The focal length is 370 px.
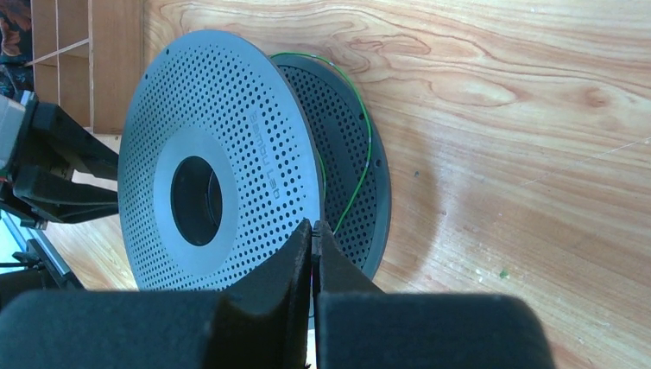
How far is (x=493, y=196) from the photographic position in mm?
182

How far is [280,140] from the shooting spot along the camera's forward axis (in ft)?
0.58

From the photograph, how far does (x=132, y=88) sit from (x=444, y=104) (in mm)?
324

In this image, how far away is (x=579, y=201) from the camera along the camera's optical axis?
0.16 meters

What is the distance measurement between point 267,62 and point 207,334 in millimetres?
163

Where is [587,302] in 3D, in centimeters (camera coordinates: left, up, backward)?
(-11.5, -5.2, -16.1)

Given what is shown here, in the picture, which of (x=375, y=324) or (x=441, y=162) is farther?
(x=441, y=162)

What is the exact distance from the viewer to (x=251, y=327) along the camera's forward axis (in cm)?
4.4

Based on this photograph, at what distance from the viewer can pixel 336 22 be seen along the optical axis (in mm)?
234

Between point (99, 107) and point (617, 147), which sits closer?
point (617, 147)

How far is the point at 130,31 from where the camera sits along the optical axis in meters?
0.37

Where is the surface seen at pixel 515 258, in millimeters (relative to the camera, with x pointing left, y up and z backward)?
(-92, -36, -178)

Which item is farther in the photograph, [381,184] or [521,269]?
[381,184]

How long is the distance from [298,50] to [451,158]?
130mm

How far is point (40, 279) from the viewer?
1.852 feet

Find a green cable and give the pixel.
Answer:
(369,141)

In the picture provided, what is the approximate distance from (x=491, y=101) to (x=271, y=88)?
0.353 feet

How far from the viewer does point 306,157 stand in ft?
0.54
